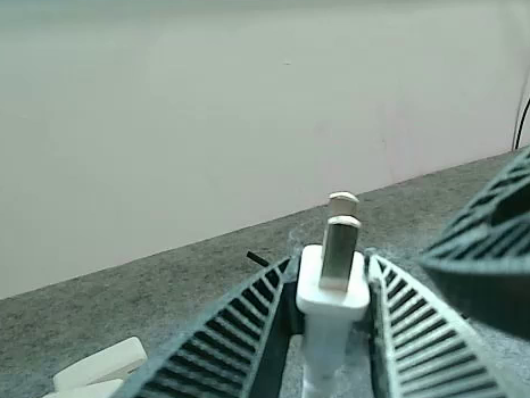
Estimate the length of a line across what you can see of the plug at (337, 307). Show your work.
Actual span ≈ 1.6 cm
Opposite edges: (298, 307), (366, 307)
Span in the image = 366 - 298 = 68 px
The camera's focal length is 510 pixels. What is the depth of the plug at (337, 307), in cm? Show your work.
Distance from the camera = focal length * actual span / span in the image = 510 * 1.6 / 68 = 12.0 cm
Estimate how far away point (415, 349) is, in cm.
9.6
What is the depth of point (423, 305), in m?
0.109
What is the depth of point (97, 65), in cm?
40.5
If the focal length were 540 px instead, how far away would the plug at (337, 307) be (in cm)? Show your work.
Distance from the camera = focal length * actual span / span in the image = 540 * 1.6 / 68 = 12.7 cm
